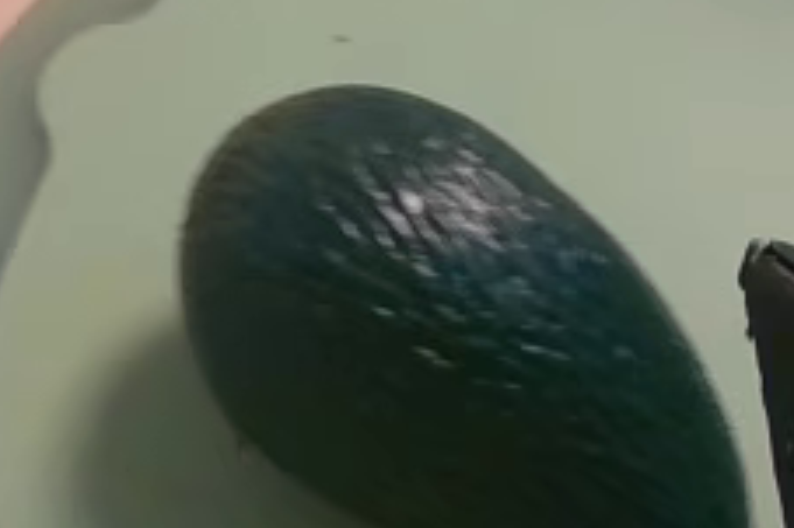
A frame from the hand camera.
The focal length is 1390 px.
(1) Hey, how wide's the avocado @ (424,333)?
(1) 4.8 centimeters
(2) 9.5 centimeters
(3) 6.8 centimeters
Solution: 1
